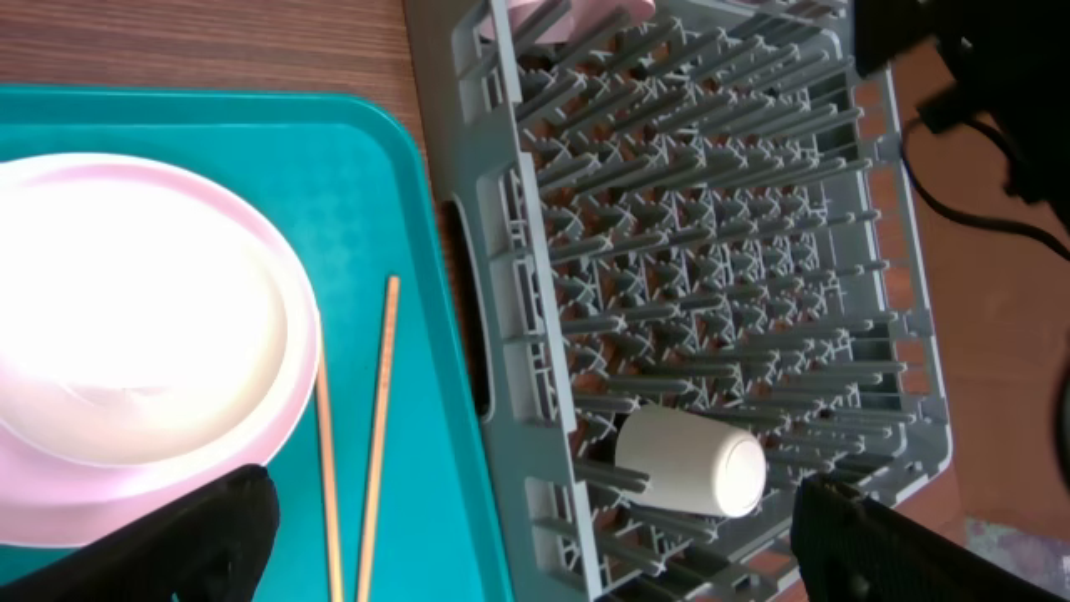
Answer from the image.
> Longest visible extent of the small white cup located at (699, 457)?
~4.0 in
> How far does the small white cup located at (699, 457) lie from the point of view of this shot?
~13.9 in
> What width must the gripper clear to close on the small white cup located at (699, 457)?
~2.5 in
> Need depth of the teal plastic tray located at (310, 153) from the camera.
~13.4 in
